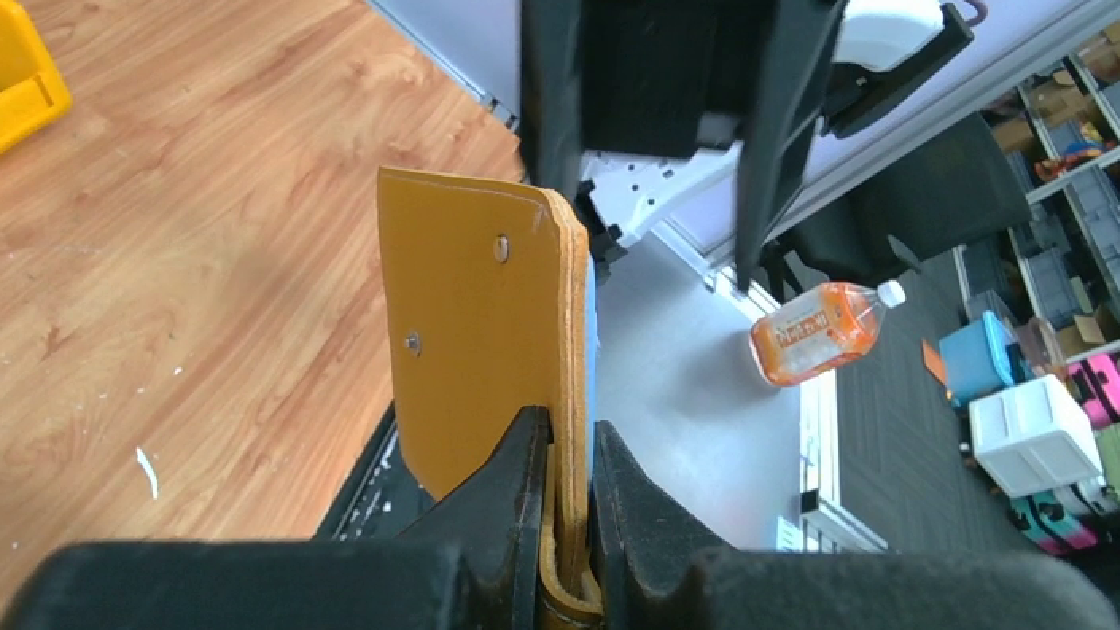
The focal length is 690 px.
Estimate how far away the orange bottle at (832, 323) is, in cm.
85.6
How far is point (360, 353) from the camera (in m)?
0.557
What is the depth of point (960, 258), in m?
4.994
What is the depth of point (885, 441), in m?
3.025
